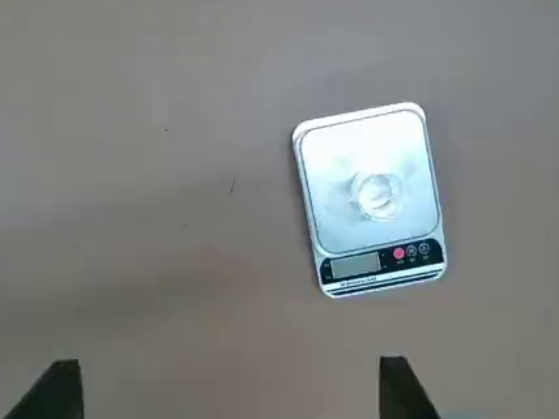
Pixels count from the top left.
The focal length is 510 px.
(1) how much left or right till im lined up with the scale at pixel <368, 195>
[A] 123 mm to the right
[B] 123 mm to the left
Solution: A
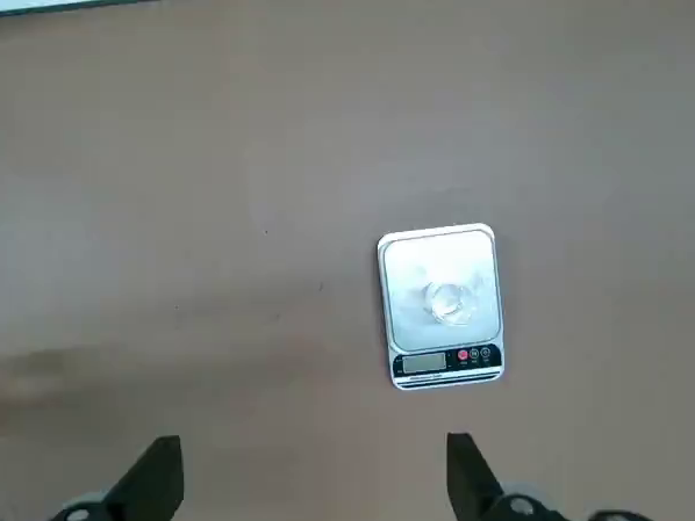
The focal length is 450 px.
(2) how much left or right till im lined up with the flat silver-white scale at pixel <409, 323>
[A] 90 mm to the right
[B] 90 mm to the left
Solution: A
